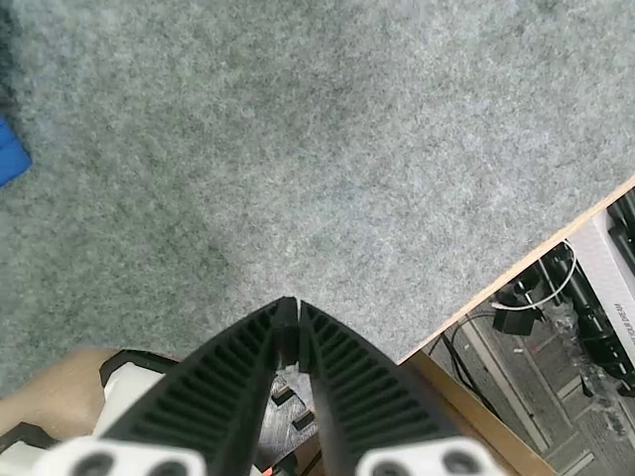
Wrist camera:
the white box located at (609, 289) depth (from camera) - 884 mm
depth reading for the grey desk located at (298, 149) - 196 mm
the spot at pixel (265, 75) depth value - 189 mm
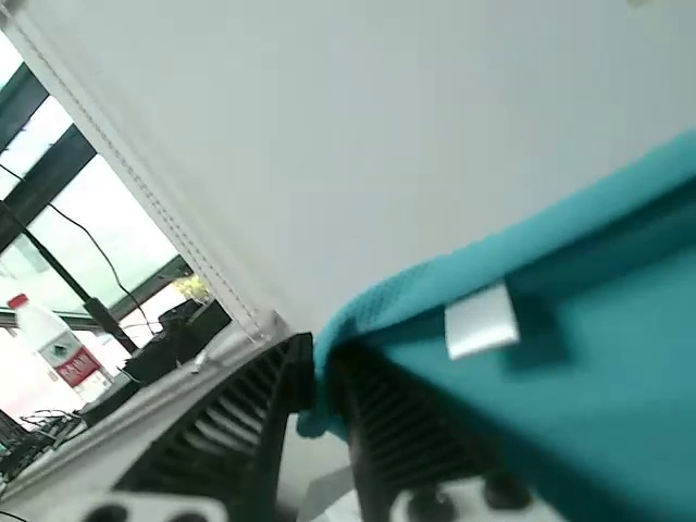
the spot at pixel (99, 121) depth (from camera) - 695 mm
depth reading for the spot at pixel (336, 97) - 590 mm
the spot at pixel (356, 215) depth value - 621 mm
